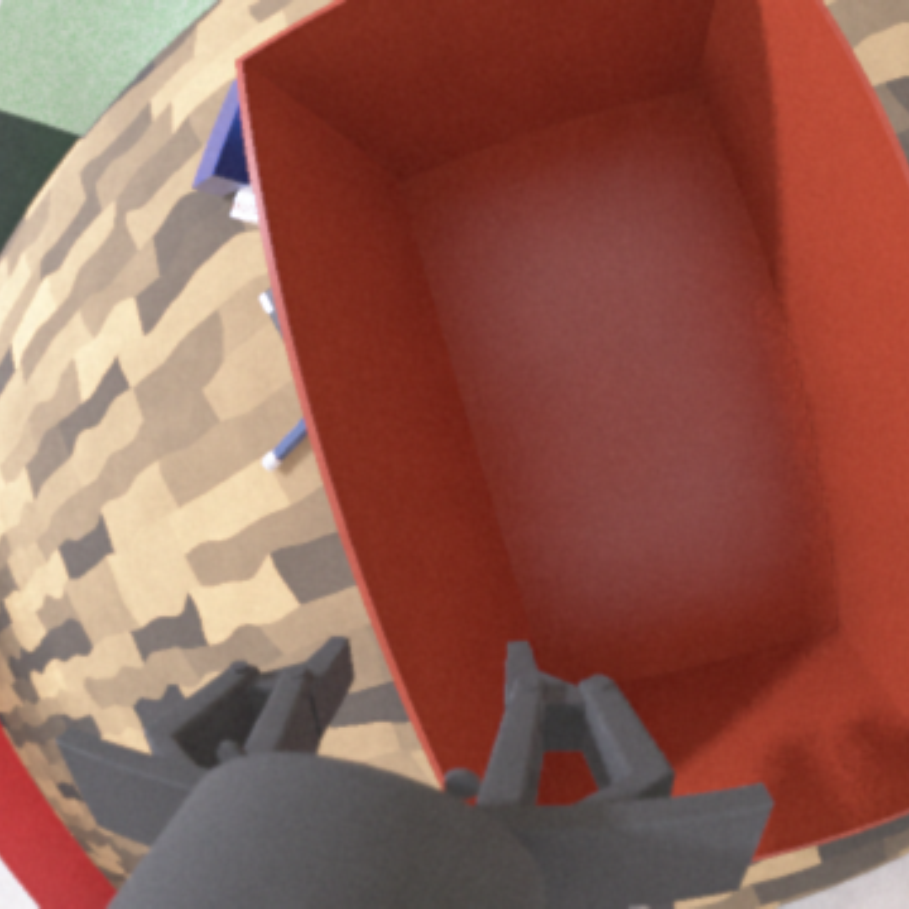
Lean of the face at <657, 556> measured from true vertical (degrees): 90
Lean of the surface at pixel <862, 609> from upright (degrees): 0
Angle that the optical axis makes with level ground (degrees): 71
